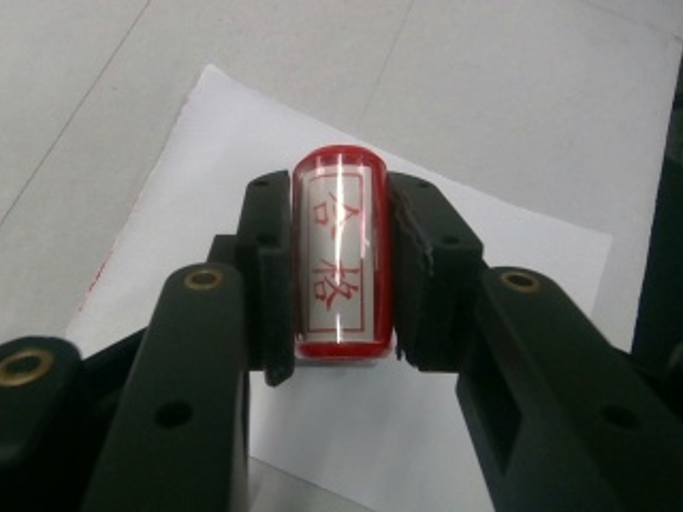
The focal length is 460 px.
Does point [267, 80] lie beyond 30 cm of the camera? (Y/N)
N

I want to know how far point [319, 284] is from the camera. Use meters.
Looks like 0.101 m.

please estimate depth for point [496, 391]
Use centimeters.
It's roughly 7.8 cm from the lens.

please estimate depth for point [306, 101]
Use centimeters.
The camera is 16.6 cm from point [306, 101].

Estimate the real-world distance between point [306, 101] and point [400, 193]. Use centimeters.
Close to 7.9 cm.

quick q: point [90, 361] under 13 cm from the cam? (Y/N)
Y

